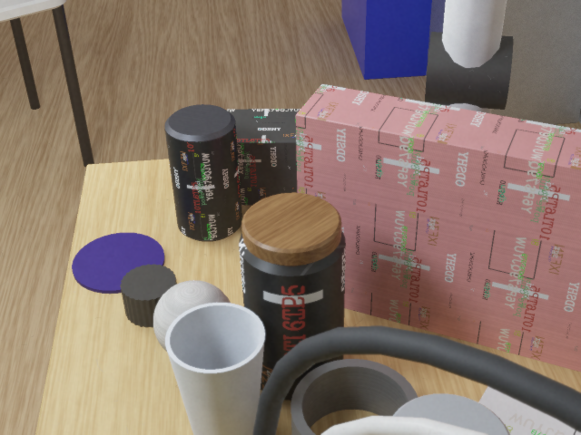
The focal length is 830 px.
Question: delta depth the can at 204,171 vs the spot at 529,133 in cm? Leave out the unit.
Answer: 15.9

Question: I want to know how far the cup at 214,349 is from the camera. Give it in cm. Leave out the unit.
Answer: 62.4

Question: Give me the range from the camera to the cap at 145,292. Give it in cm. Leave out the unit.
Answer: 71.8

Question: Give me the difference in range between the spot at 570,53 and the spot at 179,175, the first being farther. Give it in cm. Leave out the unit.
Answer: 134.3

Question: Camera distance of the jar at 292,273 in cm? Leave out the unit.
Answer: 57.5

